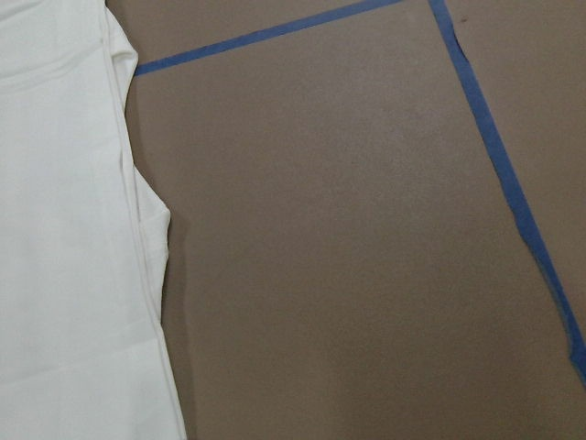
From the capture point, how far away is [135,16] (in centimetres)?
35.5

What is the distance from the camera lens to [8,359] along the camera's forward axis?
25.7 cm

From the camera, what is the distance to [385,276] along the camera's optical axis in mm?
231

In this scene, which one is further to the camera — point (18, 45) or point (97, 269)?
point (18, 45)

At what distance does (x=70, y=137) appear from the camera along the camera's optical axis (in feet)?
1.022

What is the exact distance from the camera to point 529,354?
0.664ft

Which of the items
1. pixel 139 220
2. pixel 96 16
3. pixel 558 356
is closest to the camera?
pixel 558 356

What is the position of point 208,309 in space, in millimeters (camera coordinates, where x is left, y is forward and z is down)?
(50, 245, 52)

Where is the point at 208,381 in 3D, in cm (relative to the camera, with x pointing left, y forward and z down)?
(4.6, 22.9, 8.8)

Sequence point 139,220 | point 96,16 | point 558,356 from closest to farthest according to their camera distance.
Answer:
point 558,356 < point 139,220 < point 96,16

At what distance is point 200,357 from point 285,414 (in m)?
0.056

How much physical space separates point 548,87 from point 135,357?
0.948 ft

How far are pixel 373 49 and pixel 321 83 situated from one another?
0.139 ft

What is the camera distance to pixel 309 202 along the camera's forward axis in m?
0.257

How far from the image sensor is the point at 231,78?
30.7 centimetres

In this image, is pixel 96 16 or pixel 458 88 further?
pixel 96 16

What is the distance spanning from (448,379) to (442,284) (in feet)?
0.154

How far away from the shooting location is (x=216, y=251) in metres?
0.257

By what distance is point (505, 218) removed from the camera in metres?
0.228

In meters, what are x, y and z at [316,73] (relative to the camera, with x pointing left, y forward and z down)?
(-0.015, 0.292, -0.100)

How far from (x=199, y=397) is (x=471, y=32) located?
27.9cm

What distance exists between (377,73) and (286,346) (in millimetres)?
183

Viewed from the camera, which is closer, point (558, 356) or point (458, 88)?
point (558, 356)
